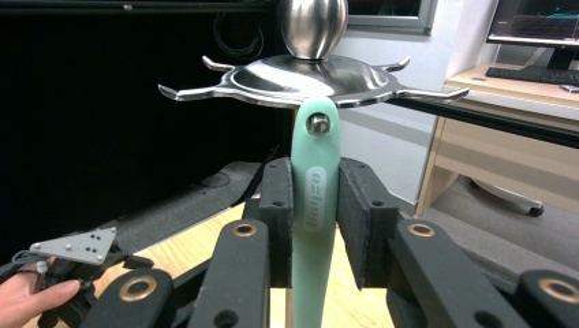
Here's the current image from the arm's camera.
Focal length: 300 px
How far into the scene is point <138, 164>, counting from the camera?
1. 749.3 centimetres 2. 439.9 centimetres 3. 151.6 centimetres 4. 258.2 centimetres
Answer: 3
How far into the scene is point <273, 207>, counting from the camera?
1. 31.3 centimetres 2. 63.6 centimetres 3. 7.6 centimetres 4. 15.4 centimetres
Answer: 3
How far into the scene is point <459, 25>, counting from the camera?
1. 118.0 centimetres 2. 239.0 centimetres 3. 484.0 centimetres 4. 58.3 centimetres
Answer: 1
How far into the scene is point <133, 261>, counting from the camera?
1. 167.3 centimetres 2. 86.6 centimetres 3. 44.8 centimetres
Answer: 3
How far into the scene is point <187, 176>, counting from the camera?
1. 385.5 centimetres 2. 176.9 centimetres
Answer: 2
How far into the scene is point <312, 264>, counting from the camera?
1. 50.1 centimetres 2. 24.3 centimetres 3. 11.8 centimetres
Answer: 3
